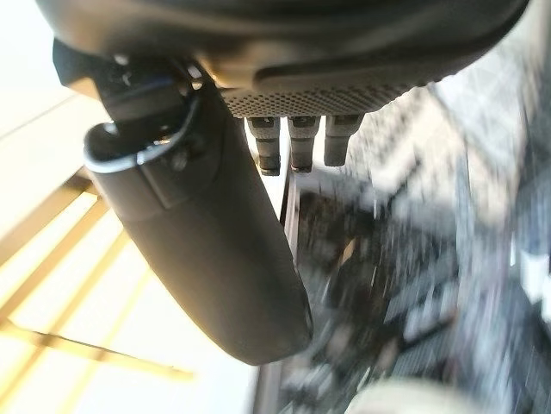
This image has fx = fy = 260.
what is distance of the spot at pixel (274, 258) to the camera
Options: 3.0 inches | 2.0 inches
3.0 inches
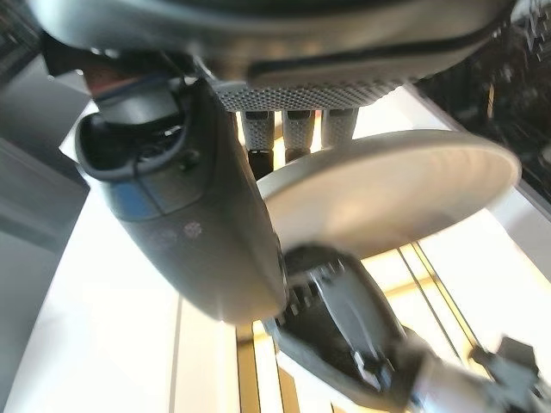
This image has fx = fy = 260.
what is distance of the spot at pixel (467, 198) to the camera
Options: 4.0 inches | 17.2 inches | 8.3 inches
8.3 inches
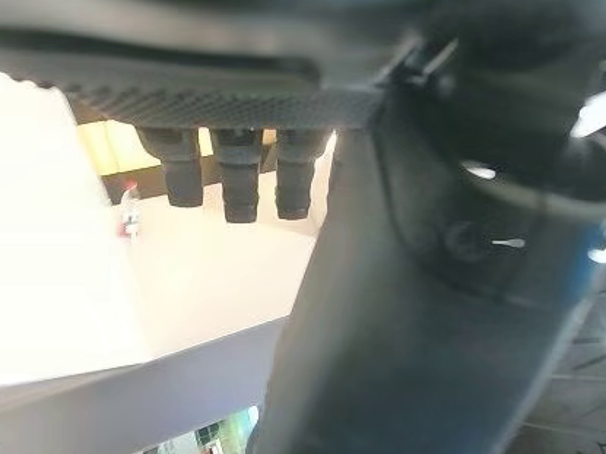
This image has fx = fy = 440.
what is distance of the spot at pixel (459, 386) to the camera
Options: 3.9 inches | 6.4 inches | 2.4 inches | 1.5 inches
2.4 inches
